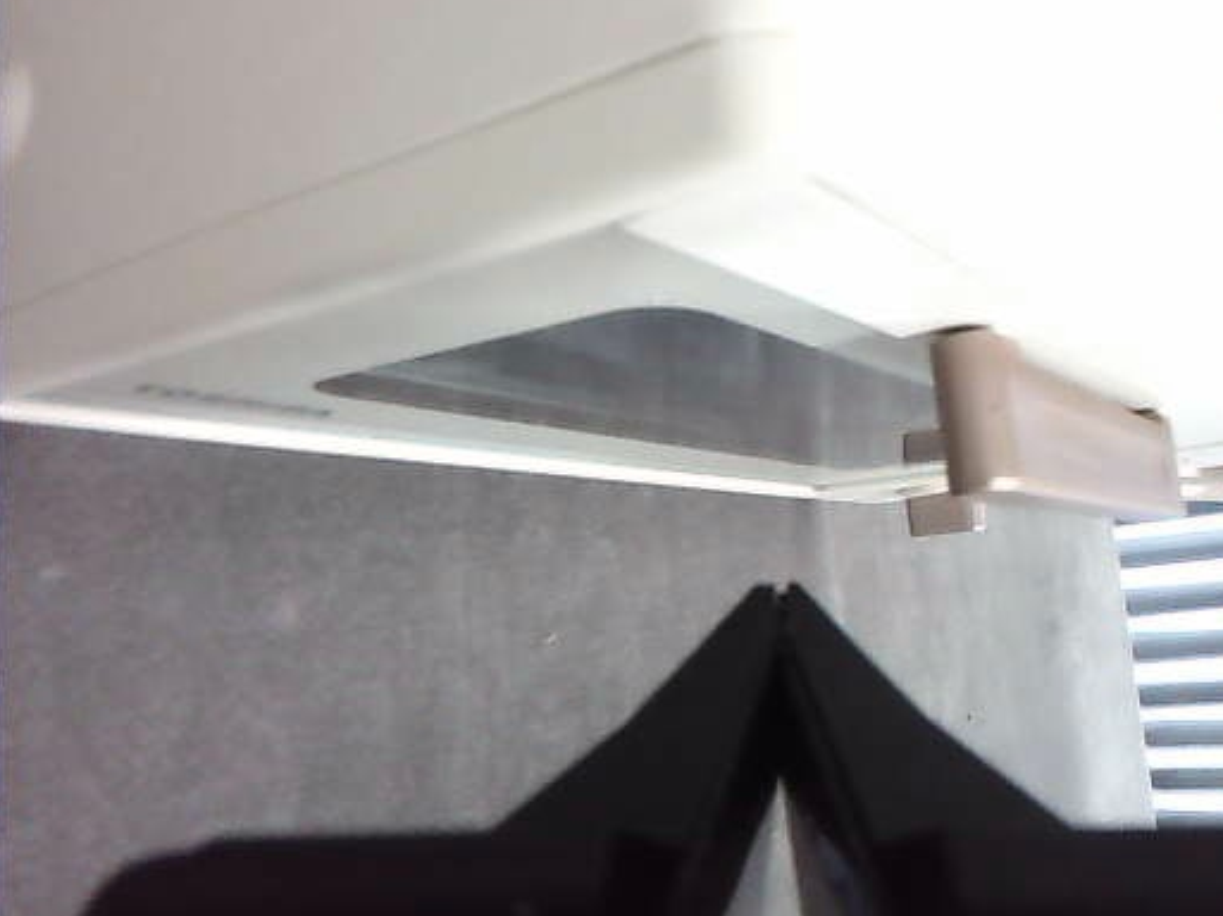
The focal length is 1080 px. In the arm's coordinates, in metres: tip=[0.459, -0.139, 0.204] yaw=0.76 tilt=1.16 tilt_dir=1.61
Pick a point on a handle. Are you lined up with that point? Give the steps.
Handle: at (1057, 437)
Going straight down, the gripper lands at: (15, 752)
Gap right in the image: about 0.072 m
Gap up in the image: about 0.048 m
Image right, in the arm's axes = (cos(yaw), sin(yaw)) = (cos(0.76), sin(0.76)) = (0.725, 0.689)
Image up, in the arm's axes = (-sin(yaw), cos(yaw)) = (-0.689, 0.725)
Move = gap right * image right + gap up * image up = 0.072 * (0.725, 0.689) + 0.048 * (-0.689, 0.725) = (0.019, 0.084) m
New position = tip + move = (0.459, -0.139) + (0.019, 0.084) = (0.478, -0.055) m
Distance to move = sqrt(0.019^2 + 0.084^2) = 0.086 m
Lined up (within 0.02 m)? 0.086 >= 0.02, so no
